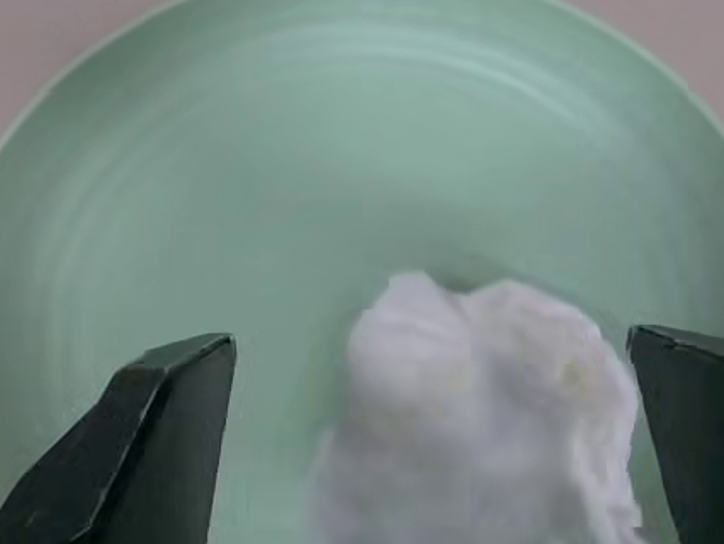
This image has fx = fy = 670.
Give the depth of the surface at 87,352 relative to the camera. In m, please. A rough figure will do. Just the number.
0.17
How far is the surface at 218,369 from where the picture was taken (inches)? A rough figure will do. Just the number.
4
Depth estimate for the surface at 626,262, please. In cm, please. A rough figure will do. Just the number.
19
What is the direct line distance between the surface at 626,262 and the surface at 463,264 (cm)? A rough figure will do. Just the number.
4
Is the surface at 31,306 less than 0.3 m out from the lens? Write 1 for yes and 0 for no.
1
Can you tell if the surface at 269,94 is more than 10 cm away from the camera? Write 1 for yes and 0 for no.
1
